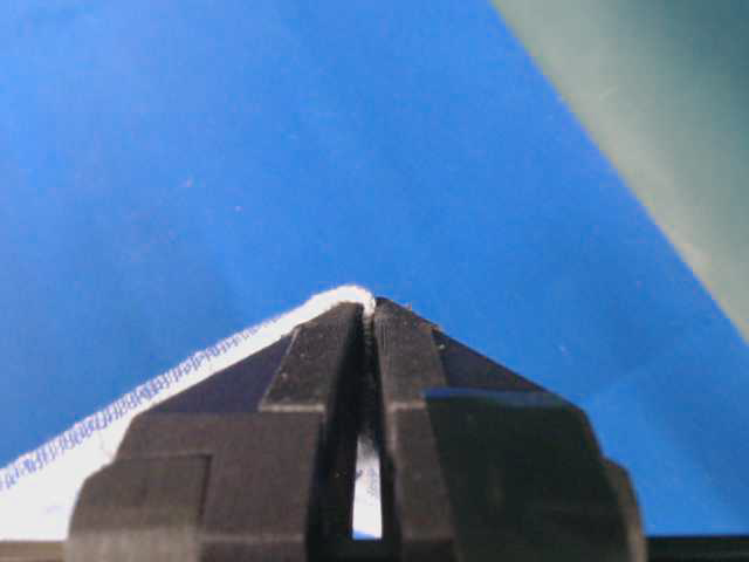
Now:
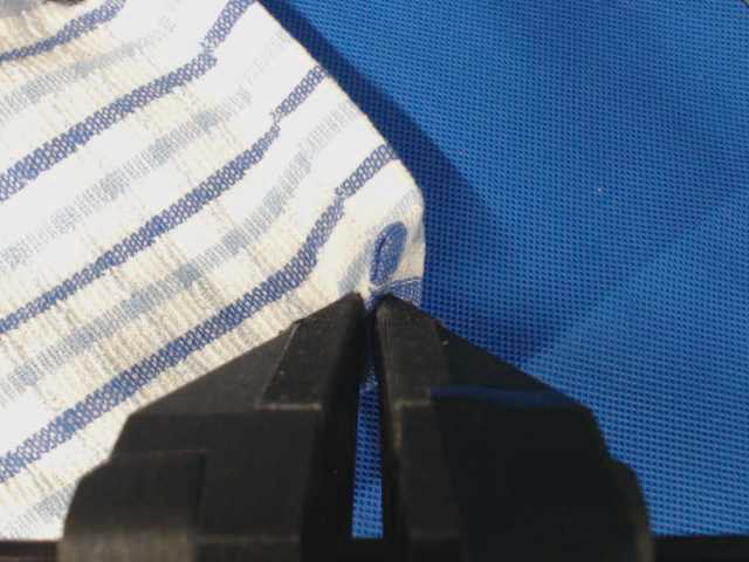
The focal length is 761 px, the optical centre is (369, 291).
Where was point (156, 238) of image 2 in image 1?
hidden
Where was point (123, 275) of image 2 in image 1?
hidden
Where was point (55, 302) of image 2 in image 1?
hidden
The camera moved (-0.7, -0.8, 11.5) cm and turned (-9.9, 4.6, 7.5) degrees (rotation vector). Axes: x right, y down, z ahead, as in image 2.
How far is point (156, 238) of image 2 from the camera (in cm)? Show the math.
In image 1: hidden, so can't triangulate
Depth by eye ≈ 17.0 cm
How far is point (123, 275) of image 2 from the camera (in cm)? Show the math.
In image 1: hidden, so can't triangulate
Depth by eye ≈ 16.8 cm
